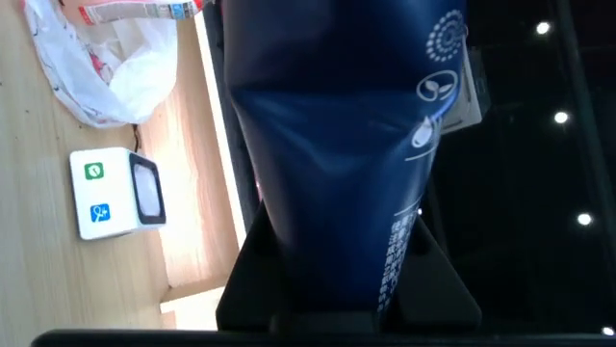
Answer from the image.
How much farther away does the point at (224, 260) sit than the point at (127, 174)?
About 34.3 cm.

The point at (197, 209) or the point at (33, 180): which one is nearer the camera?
The point at (33, 180).

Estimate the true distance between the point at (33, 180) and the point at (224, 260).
About 46.4 cm.

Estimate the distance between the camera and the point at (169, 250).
About 67.3 cm.

